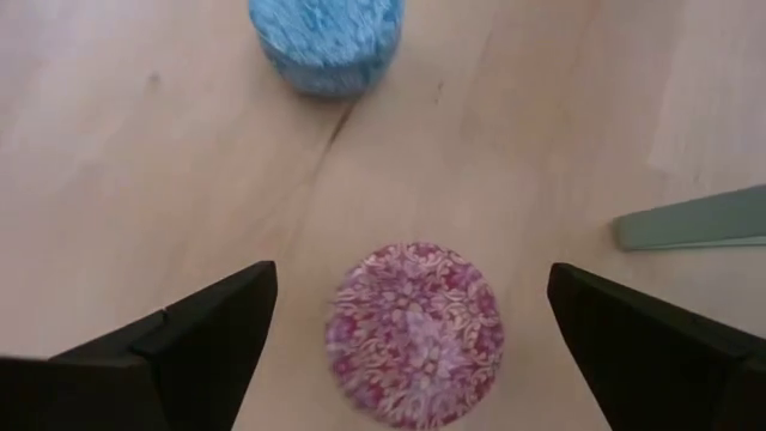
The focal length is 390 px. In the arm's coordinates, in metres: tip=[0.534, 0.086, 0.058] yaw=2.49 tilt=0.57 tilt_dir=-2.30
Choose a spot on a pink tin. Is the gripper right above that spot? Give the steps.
Pink tin: at (417, 335)
Where the gripper would land: (408, 284)
Error right in the picture ≈ 0.003 m
Error up in the picture ≈ -0.017 m
Picture right, in the arm's axes = (cos(yaw), sin(yaw)) = (cos(2.49), sin(2.49)) = (-0.795, 0.606)
Picture up, in the arm's axes = (-sin(yaw), cos(yaw)) = (-0.606, -0.795)
Move = error right × picture right + error up × picture up = 0.003 × (-0.795, 0.606) + (-0.017) × (-0.606, -0.795) = (0.008, 0.015) m
New position = tip + move = (0.534, 0.086) + (0.008, 0.015) = (0.542, 0.101) m
Distance to move = √(0.008² + 0.015²) = 0.017 m
Lined up (within 0.02 m)? 0.017 < 0.02, so yes
